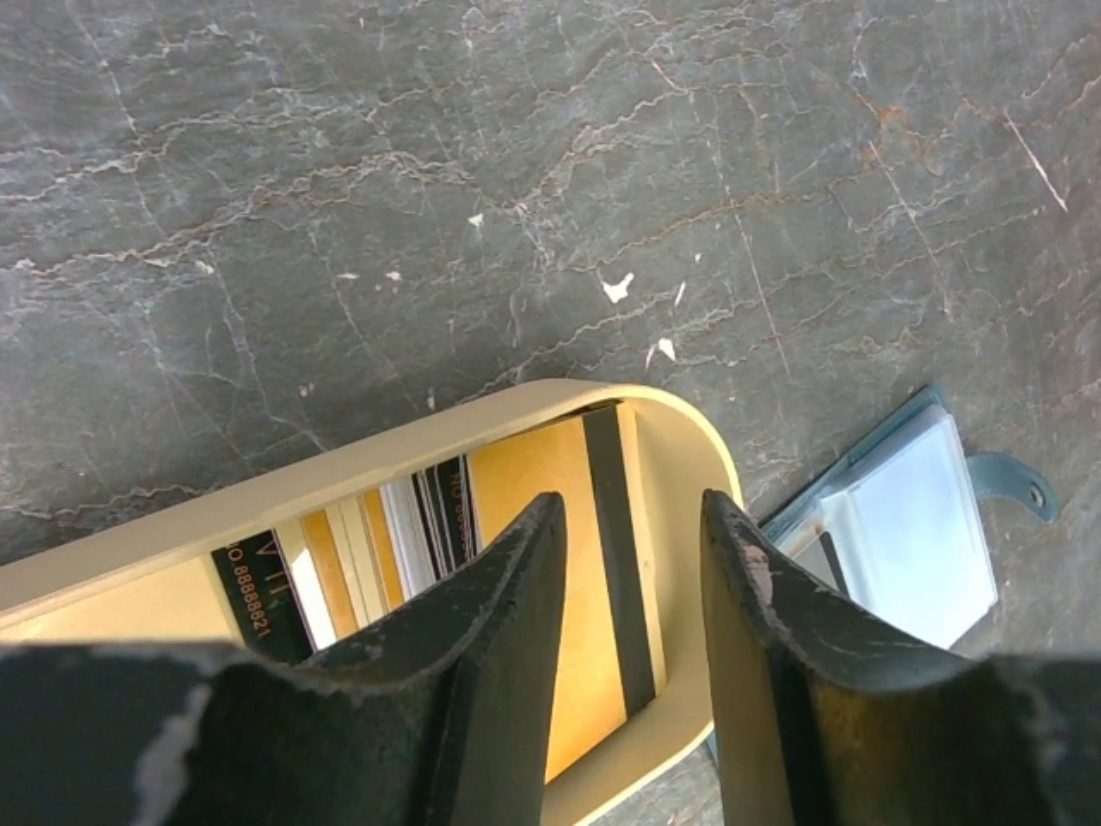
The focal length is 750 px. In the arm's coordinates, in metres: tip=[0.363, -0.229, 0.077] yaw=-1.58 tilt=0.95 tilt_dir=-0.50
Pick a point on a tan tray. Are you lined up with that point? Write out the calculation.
Tan tray: at (12, 594)
Spot straight below the gripper: (546, 482)
Gap right in the picture ~ -0.100 m
Gap up in the picture ~ -0.009 m
Picture right, in the arm's axes = (cos(yaw), sin(yaw)) = (cos(-1.58), sin(-1.58)) = (-0.009, -1.000)
Picture up, in the arm's axes = (-sin(yaw), cos(yaw)) = (1.000, -0.009)
Move = gap right * picture right + gap up * picture up = -0.100 * (-0.009, -1.000) + (-0.009) * (1.000, -0.009) = (-0.008, 0.100) m
Target = tip + move = (0.363, -0.229) + (-0.008, 0.100) = (0.355, -0.129) m
Length of the move = sqrt((-0.008)**2 + 0.100**2) = 0.100 m
Lined up (within 0.02 m)? 0.100 >= 0.02, so no
